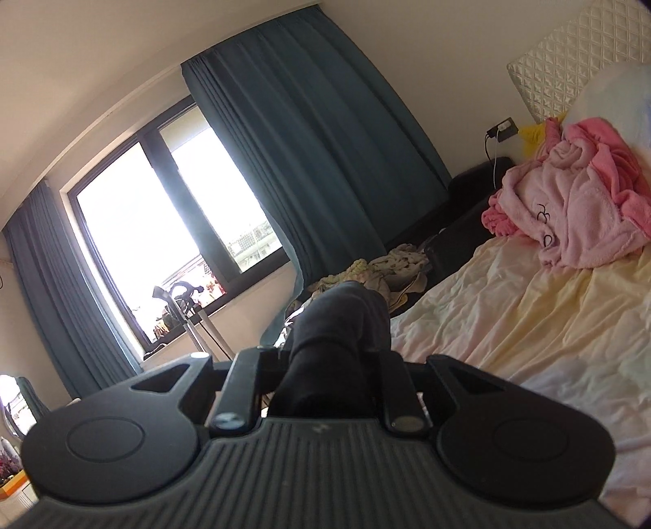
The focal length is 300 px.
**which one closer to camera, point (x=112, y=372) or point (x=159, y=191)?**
point (x=112, y=372)

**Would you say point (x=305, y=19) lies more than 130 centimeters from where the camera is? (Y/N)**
Y

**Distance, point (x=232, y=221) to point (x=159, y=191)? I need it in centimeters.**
58 centimeters

